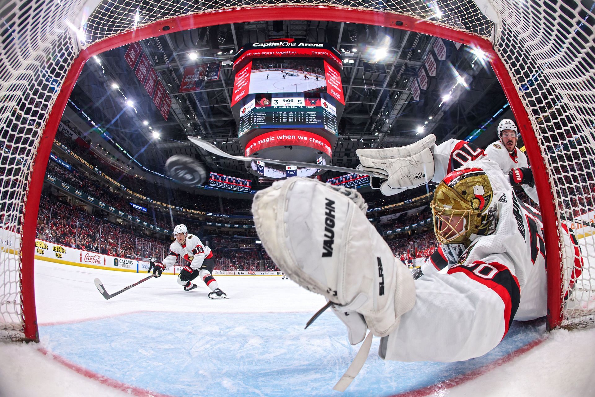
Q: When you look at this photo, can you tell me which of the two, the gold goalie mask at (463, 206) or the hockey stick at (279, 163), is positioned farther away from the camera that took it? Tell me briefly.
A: The hockey stick is deeper.
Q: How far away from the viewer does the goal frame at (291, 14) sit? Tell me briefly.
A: About 1.4 m.
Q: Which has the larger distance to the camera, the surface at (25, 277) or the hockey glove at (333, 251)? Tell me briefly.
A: I think the surface at (25, 277).
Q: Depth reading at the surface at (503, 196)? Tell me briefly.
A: It's about 1.2 m away.
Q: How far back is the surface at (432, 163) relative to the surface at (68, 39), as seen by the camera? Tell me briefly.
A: The surface at (432, 163) sits 0.5 m further back.
